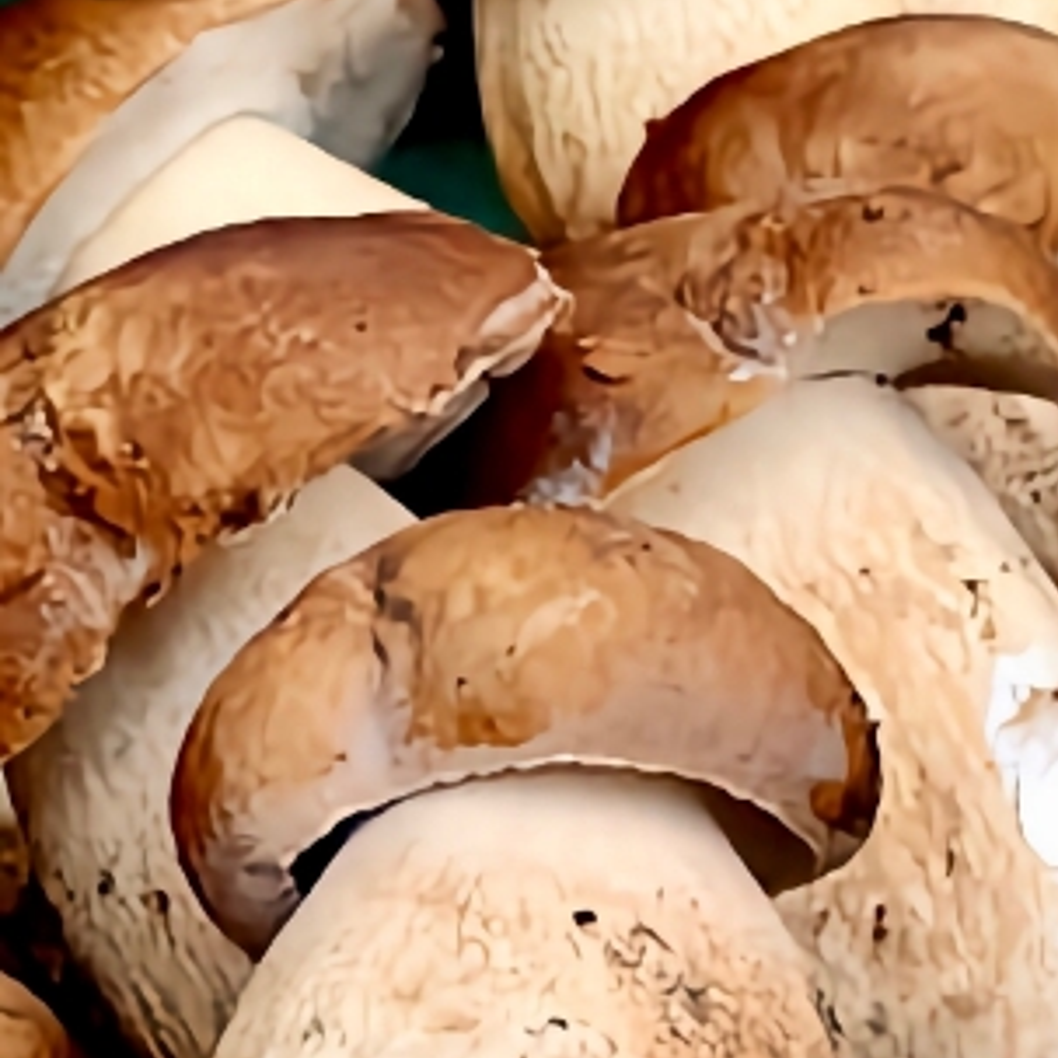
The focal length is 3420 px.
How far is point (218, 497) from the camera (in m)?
0.363
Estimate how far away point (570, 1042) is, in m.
0.338
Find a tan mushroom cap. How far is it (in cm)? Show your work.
Pixel: (515, 696)
Edges: (186, 738), (836, 668)
Span in the image = sqrt((836 - 186)^2 + (738 - 668)^2) = 654 px
Real span ≈ 6.7 cm
Distance from the camera = focal length * real span / span in the image = 3420 * 6.7 / 654 = 35.0 cm
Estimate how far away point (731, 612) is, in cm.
35.6
